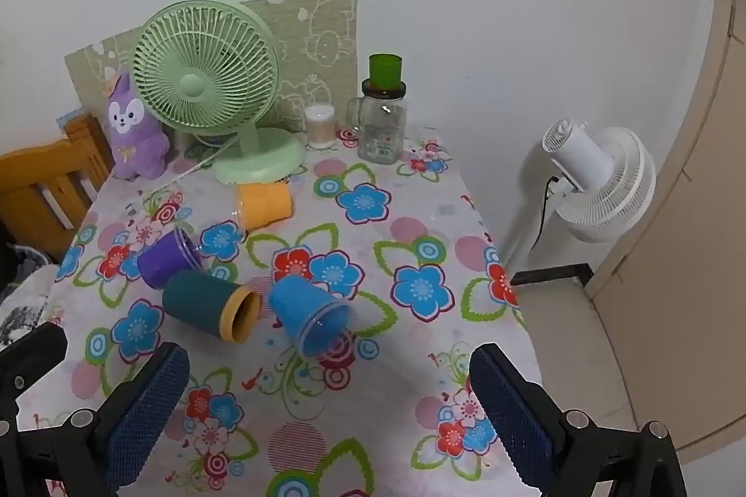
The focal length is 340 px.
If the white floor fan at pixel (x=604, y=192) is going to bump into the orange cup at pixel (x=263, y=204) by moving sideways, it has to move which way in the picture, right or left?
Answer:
Left.
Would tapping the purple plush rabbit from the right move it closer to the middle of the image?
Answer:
No.
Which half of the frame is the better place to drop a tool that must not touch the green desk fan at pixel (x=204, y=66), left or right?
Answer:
Right.
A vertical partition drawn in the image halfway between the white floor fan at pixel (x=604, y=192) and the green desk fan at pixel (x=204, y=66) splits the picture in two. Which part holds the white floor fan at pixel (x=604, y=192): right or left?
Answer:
Right.
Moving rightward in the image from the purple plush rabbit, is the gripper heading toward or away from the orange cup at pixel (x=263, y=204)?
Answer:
Toward.
